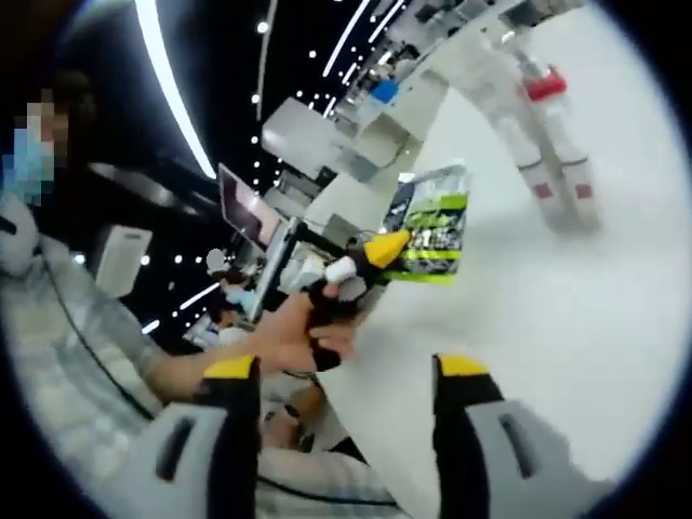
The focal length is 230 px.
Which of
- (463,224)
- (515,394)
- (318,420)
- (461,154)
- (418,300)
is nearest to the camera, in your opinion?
(515,394)

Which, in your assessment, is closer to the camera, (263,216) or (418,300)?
(418,300)

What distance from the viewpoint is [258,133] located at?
4.140 m

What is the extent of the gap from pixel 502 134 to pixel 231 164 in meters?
4.978

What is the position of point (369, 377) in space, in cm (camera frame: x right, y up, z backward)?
(3.2, -17.0, -28.9)

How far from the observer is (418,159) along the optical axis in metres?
0.556

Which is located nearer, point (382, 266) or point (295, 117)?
point (382, 266)

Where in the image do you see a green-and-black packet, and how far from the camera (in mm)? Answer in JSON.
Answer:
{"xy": [429, 228], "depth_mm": 207}

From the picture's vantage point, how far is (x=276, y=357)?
0.239 meters

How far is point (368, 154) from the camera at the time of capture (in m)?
3.302

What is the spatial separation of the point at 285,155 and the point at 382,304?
4.691 metres

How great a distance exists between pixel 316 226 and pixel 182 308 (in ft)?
15.863

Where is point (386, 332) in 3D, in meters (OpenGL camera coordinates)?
(0.058, -0.109, -0.317)

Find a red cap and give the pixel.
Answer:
(546, 85)

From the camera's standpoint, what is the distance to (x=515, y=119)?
10.9cm

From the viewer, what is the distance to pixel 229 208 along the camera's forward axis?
645mm

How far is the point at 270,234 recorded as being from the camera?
623mm

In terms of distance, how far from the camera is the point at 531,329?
0.447ft

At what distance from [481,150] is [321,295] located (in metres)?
0.361
